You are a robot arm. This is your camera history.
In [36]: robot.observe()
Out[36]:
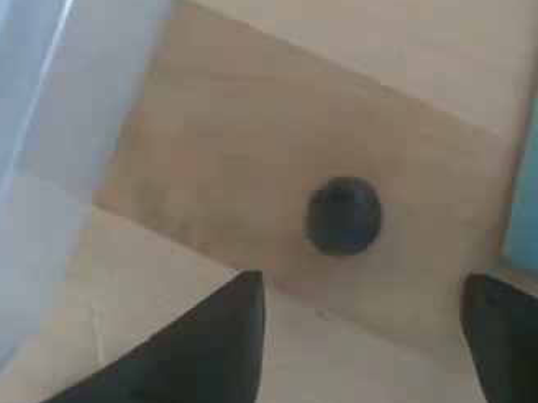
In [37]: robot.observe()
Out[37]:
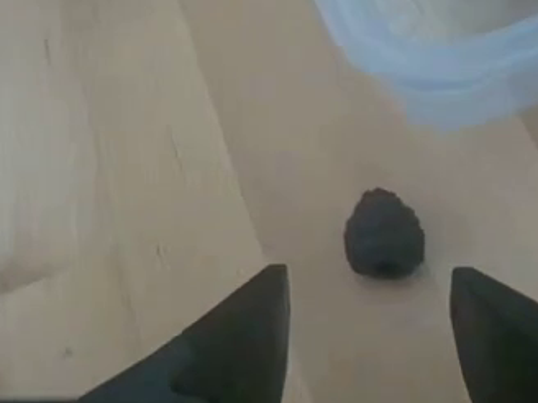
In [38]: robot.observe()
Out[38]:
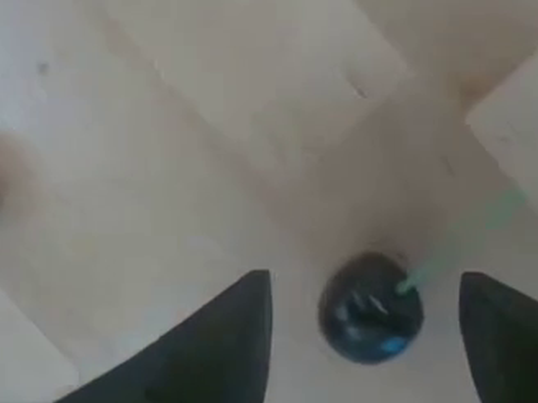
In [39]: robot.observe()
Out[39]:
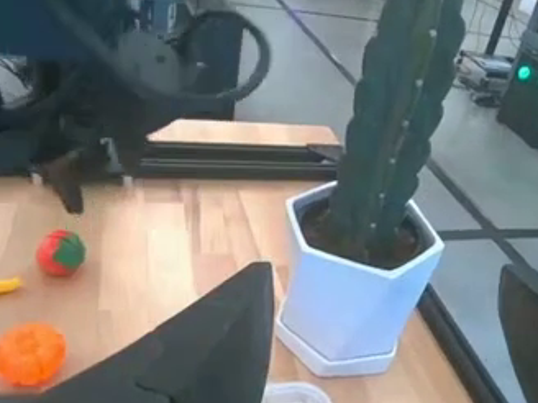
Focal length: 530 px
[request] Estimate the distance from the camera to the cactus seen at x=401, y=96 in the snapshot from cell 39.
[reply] 37.4 centimetres
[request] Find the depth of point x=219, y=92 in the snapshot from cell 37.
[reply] 19.2 centimetres
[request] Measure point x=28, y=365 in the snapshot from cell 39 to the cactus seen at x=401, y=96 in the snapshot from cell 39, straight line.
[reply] 35.1 centimetres
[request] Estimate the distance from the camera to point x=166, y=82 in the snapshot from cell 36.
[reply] 10.7 centimetres
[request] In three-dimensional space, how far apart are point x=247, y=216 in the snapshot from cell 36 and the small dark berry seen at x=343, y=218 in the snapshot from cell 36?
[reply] 1.9 centimetres
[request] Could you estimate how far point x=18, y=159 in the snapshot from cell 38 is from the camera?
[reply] 16.0 centimetres
